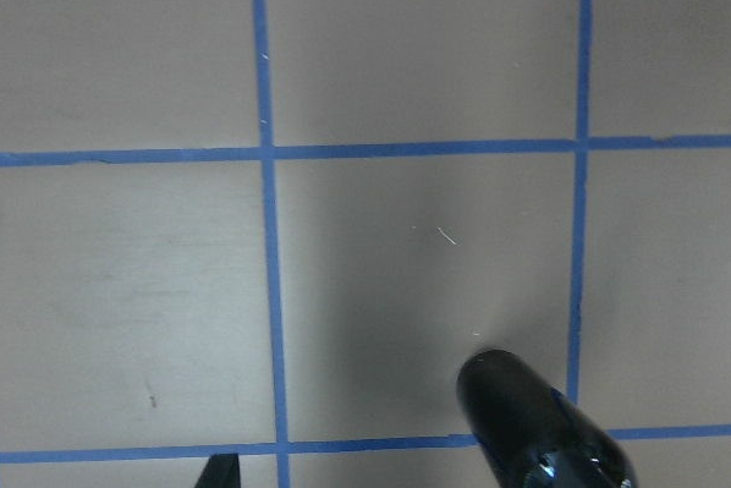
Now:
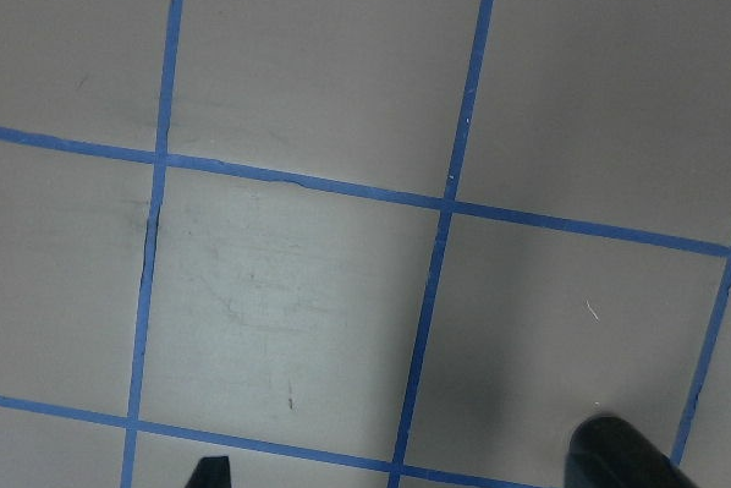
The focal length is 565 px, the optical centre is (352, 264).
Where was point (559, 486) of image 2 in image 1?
[457, 431]
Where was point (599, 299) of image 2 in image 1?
[452, 222]
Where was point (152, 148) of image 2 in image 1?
out of view
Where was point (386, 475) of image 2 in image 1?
[273, 457]
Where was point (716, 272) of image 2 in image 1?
[567, 168]
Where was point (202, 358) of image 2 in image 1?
[45, 372]
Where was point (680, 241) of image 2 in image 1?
[522, 143]
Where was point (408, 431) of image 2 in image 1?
[285, 404]
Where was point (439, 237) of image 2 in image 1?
[267, 190]
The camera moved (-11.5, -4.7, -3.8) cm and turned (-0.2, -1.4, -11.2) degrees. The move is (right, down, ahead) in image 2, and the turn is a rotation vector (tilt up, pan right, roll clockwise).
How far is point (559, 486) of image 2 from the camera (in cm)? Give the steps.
Match in image 1: (457, 431)
Lens distortion: small
Corrected for the turn = (457, 431) rotated by (0.2, 1.4, 11.2) degrees = (437, 448)
Disparity in x = 437 - 559 = -122 px
Pixels from centre = 437 - 352 = 85 px
Depth = (focal length * move right - pixels from centre * move ahead) / disparity = (565 * (-11.5) - 85 * (-3.8)) / (-122) = (-6497.5 - (-323)) / (-122) = -6174.5 / (-122) = 50.6 cm
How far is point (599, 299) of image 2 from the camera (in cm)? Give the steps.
Match in image 1: (452, 222)
Lens distortion: small
Corrected for the turn = (452, 222) rotated by (0.2, 1.4, 11.2) degrees = (473, 241)
Disparity in x = 473 - 599 = -126 px
Pixels from centre = 473 - 352 = 121 px
Depth = (focal length * move right - pixels from centre * move ahead) / disparity = (565 * (-11.5) - 121 * (-3.8)) / (-126) = (-6497.5 - (-459.8)) / (-126) = -6037.7 / (-126) = 47.9 cm
